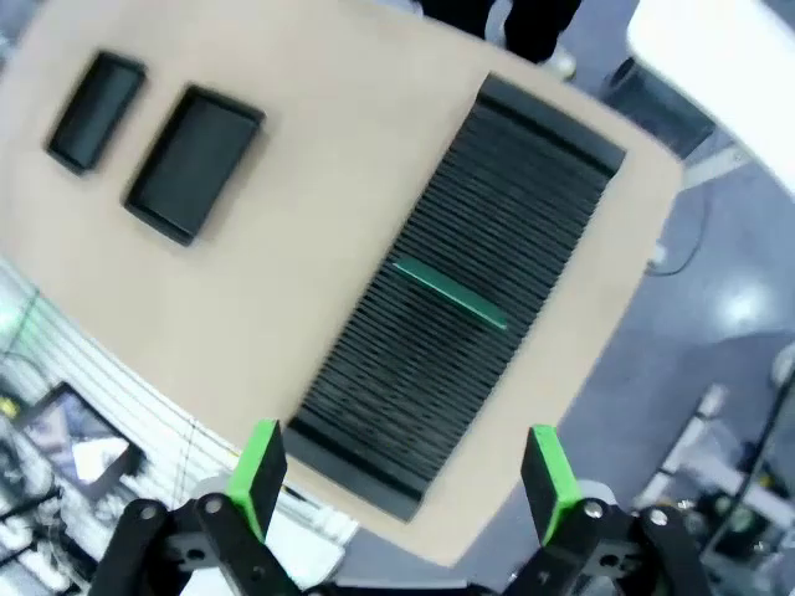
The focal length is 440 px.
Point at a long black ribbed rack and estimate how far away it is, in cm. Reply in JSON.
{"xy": [462, 284], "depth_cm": 47.5}
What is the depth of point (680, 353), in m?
1.34
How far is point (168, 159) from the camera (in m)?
0.52
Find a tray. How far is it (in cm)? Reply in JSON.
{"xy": [208, 133], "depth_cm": 51.5}
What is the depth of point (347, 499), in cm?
50.9
